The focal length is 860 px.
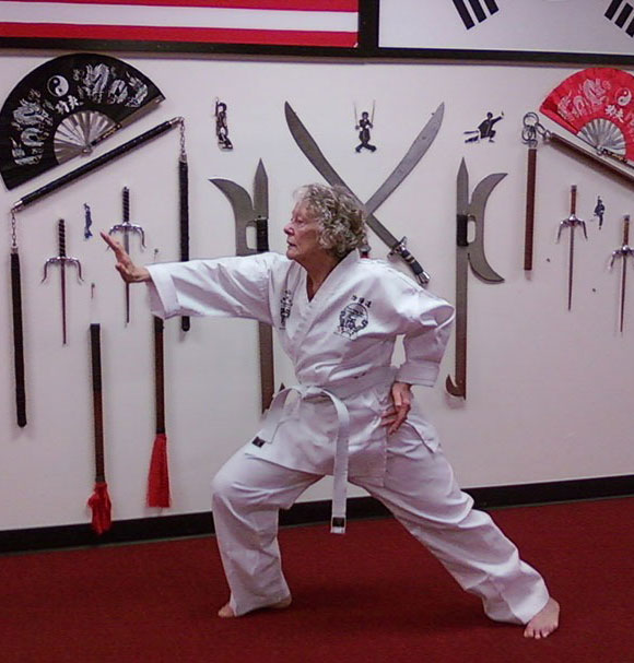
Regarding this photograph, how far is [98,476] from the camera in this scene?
119 inches

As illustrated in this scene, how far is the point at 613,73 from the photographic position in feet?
11.0

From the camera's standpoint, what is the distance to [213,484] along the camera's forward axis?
7.88 feet

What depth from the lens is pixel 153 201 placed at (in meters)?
2.99

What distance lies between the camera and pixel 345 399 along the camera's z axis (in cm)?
240

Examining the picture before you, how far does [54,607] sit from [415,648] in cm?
109

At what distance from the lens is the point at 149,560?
2.97m

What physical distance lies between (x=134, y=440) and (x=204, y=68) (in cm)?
133

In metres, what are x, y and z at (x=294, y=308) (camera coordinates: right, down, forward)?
(-0.06, -0.06, 2.43)

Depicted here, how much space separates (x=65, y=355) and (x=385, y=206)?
1266 millimetres

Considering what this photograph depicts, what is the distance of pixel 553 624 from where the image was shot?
2.44 metres

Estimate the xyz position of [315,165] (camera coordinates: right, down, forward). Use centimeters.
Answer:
(-1, -60, 309)

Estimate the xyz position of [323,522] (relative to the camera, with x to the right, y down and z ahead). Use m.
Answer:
(0.02, 0.73, 3.29)

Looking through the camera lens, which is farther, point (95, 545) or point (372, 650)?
point (95, 545)

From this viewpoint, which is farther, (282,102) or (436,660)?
(282,102)

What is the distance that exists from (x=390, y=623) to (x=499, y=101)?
1928mm

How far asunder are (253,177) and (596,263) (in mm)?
1416

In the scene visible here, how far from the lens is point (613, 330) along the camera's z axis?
349cm

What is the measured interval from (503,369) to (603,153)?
0.93m

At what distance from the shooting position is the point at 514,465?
136 inches

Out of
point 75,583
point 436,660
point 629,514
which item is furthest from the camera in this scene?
point 629,514

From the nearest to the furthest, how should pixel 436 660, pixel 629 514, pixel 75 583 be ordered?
pixel 436 660 → pixel 75 583 → pixel 629 514

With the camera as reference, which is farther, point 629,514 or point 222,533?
point 629,514
